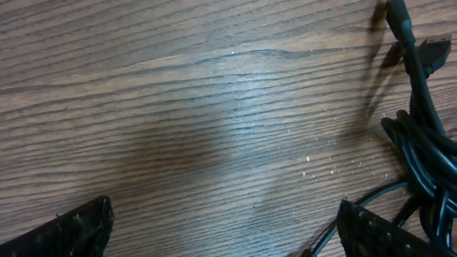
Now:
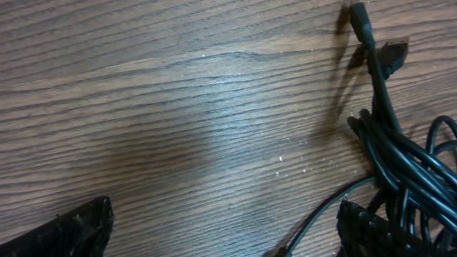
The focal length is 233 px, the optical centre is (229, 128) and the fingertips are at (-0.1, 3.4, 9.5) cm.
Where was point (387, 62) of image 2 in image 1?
[427, 61]
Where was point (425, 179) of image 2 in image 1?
out of view
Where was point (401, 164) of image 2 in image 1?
[444, 168]
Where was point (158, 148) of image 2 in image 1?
[186, 143]
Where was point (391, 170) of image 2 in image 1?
[430, 175]
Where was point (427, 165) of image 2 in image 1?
out of view
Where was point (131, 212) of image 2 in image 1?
[158, 206]
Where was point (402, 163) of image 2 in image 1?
[445, 167]
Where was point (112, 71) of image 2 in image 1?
[143, 67]
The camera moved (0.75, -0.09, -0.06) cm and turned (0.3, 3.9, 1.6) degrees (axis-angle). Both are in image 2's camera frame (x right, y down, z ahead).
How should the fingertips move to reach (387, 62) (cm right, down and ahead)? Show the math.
Same point in image 1: (427, 61)
Lens distortion: small
Corrected for the turn = (427, 61) rotated by (-0.3, -3.9, -1.6) degrees = (399, 61)
Disparity in x = 399 - 387 = 12 px
Pixels from centre = 399 - 229 = 170 px
Depth = (focal length * move right - pixels from centre * move ahead) / disparity = (233 * 0.75 - 170 * (-0.06)) / 12 = (174.75 - (-10.2)) / 12 = 184.95 / 12 = 15.4 cm
Right of the camera ~ 10.6 cm
Down from the camera ~ -4.5 cm
From the fingertips = (right, down, depth) - fingertips = (10.6, -4.5, 15.4) - (-0.1, 3.4, 9.5) = (10.7, -7.9, 5.9) cm
Between the fingers? no
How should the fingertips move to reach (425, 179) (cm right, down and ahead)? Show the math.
Same point in image 1: out of view, so can't triangulate
Depth by eye ~ 10.3 cm
Right of the camera = (x - centre x) * depth / focal length = (425 - 229) * 10.3 / 233 = 8.7 cm
Down from the camera = (y - centre y) * depth / focal length = (179 - 128) * 10.3 / 233 = 2.3 cm
From the fingertips = (right, down, depth) - fingertips = (8.7, 2.3, 10.3) - (-0.1, 3.4, 9.5) = (8.8, -1.1, 0.8) cm
Between the fingers? no
